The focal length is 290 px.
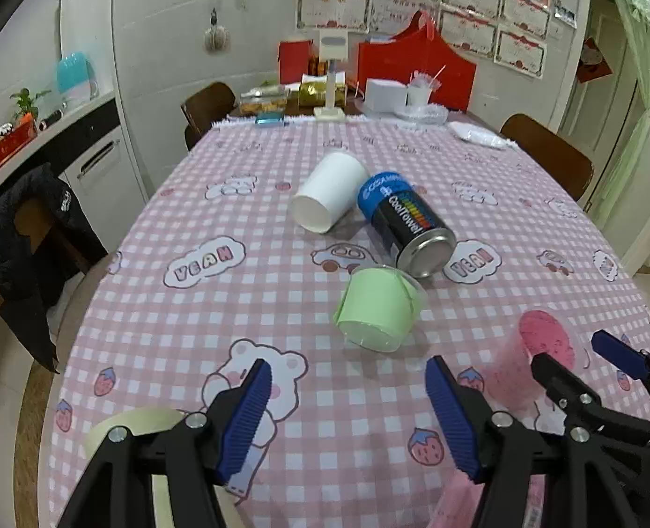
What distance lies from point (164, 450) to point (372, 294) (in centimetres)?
16.5

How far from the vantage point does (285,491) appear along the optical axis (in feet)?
0.484

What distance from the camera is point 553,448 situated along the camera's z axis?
53mm

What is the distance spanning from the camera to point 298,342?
0.232m

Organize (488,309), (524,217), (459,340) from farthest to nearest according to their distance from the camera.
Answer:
(524,217) → (488,309) → (459,340)

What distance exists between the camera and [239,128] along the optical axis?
1.962ft

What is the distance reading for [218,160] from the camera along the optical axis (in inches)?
18.85

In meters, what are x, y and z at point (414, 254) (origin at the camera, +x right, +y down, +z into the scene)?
(0.078, -0.009, 0.246)

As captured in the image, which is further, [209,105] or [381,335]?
[209,105]

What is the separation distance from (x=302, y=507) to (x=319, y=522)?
0.053ft

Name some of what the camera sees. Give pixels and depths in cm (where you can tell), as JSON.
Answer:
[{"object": "white paper cup", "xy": [328, 197], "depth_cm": 29.9}, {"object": "blue-black can", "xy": [406, 221], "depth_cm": 25.4}, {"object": "tape roll", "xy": [132, 427]}, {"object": "green-lined cup", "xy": [378, 305], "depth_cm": 19.6}]

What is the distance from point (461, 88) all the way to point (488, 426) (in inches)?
43.96

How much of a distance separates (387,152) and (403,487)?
51.4 centimetres

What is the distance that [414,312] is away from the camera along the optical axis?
203 mm

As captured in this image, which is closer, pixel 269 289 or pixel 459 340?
pixel 459 340

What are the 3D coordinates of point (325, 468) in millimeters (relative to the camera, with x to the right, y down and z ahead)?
(-2, 138, 160)

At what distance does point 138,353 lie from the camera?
8.49 inches

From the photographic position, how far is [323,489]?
14.9 centimetres
